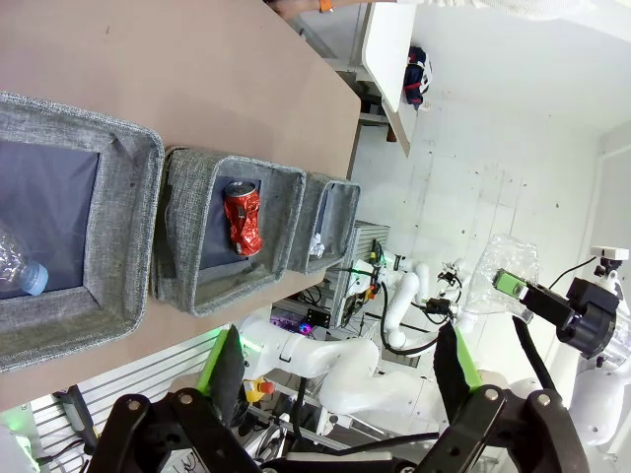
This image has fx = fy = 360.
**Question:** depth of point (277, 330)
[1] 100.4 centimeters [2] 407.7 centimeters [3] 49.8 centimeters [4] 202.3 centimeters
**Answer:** [1] 100.4 centimeters

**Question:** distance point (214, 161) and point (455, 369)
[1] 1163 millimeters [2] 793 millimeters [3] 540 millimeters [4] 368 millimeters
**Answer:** [4] 368 millimeters

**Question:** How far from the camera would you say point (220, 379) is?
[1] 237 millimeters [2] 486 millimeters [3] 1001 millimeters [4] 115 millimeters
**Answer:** [4] 115 millimeters

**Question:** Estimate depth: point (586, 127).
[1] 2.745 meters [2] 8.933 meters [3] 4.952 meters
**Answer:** [1] 2.745 meters

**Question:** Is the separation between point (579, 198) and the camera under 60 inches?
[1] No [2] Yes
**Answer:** [1] No

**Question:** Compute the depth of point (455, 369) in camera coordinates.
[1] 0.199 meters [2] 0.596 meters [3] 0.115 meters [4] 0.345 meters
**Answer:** [3] 0.115 meters

